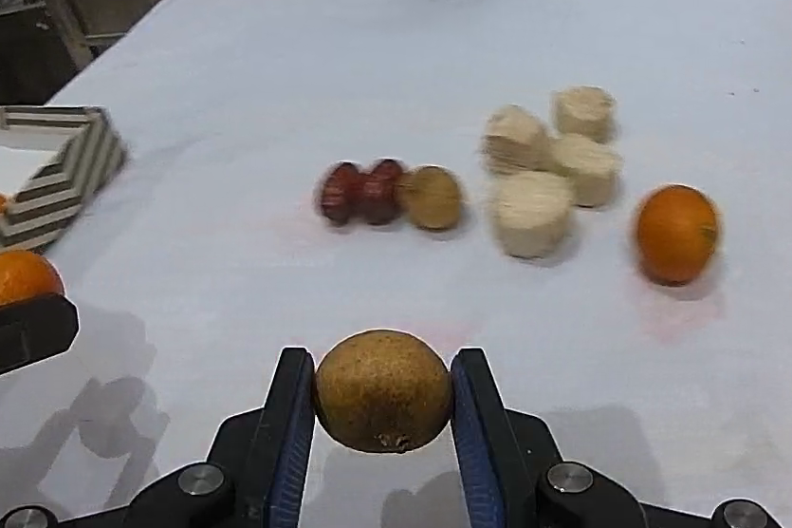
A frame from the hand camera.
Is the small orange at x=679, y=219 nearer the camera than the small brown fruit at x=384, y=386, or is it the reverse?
the small brown fruit
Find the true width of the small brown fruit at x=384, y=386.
about 2.7 centimeters
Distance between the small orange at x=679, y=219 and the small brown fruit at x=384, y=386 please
about 12.2 centimeters
